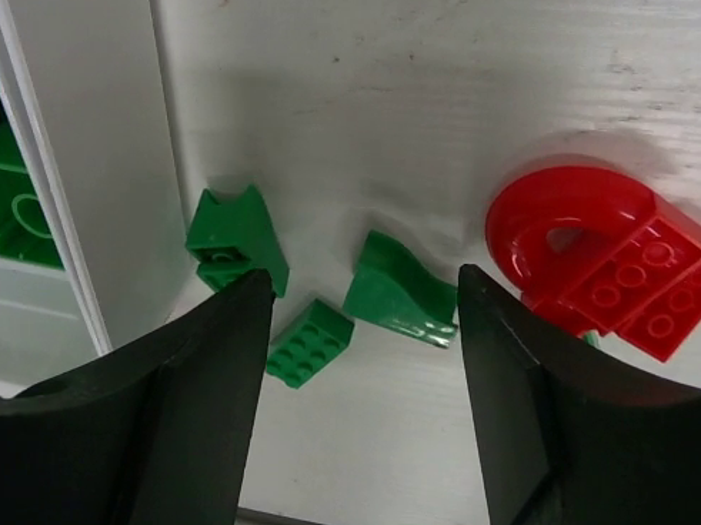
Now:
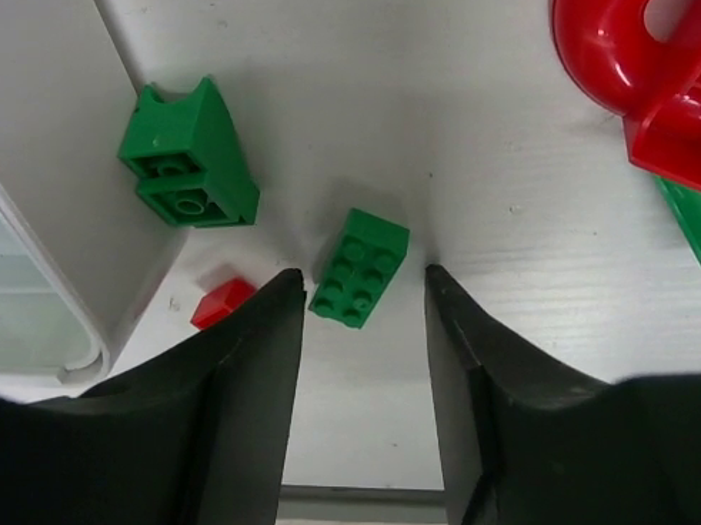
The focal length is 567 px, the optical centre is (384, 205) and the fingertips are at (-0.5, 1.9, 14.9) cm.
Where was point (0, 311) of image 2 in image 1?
[10, 323]
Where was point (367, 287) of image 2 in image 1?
[311, 361]
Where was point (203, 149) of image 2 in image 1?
[247, 242]
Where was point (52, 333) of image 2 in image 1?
[57, 354]
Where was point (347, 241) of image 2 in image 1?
[306, 328]
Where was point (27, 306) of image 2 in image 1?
[36, 324]
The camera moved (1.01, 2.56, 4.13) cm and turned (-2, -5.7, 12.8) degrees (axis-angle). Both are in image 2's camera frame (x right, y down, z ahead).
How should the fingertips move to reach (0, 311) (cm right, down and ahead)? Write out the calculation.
Same point in image 1: (10, 323)
Lens distortion: small
Without the rotation = (10, 323) rotated by (2, 5.7, -12.8) degrees = (119, 365)
Disparity in x = 119 - 0 = 119 px
Pixels from centre = 119 - 384 = -265 px
Depth = (focal length · move right - pixels from centre · move ahead) / disparity = (567 · 1.01 - (-265) · 4.13) / 119 = (572.67 - (-1094.45)) / 119 = 1667.12 / 119 = 14.0 cm
Right of the camera = (x - centre x) · depth / focal length = (0 - 384) · 14.0 / 567 = -9.5 cm
Down from the camera = (y - centre y) · depth / focal length = (311 - 205) · 14.0 / 567 = 2.6 cm
From the fingertips = (right, down, depth) - fingertips = (-9.5, 2.6, 14.0) - (-0.5, 1.9, 14.9) = (-9.0, 0.7, -0.9) cm
Between the fingers? no
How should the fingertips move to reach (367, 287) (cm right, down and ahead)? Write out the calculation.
Same point in image 1: (311, 361)
Lens distortion: small
Without the rotation = (311, 361) rotated by (2, 5.7, -12.8) degrees = (401, 345)
Disparity in y = 345 - 287 = 58 px
Pixels from centre = 345 - 205 = 140 px
Depth = (focal length · move down - pixels from centre · move ahead) / disparity = (567 · 2.56 - 140 · 4.13) / 58 = (1451.52 - 578.2) / 58 = 873.32 / 58 = 15.1 cm
Right of the camera = (x - centre x) · depth / focal length = (367 - 384) · 15.1 / 567 = -0.5 cm
Down from the camera = (y - centre y) · depth / focal length = (287 - 205) · 15.1 / 567 = 2.2 cm
From the fingertips = (right, down, depth) - fingertips = (-0.5, 2.2, 15.1) - (-0.5, 1.9, 14.9) = (0.0, 0.3, 0.2) cm
Between the fingers? yes
